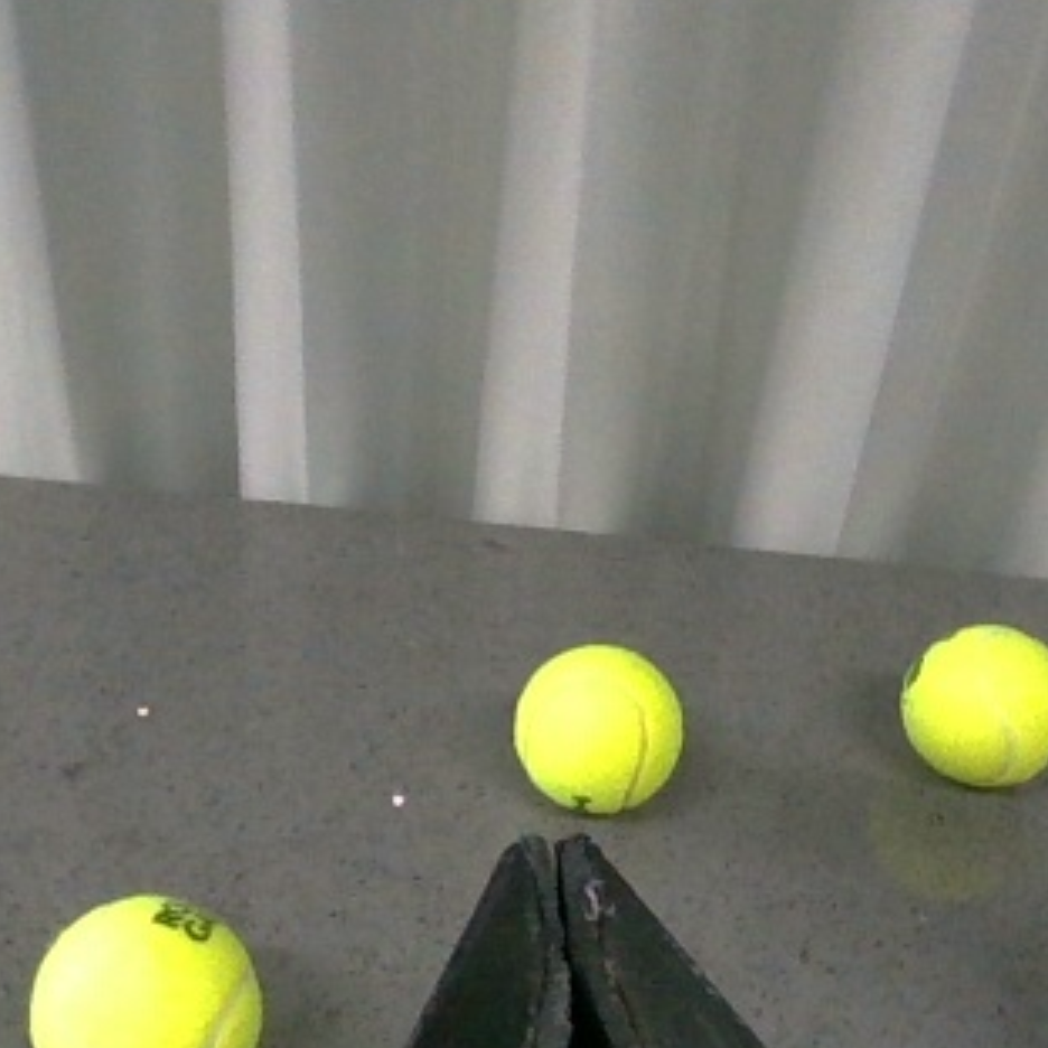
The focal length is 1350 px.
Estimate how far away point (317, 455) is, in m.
0.73
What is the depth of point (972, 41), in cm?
58.8
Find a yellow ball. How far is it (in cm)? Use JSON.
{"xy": [146, 1006], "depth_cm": 36.8}
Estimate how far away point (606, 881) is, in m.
0.09
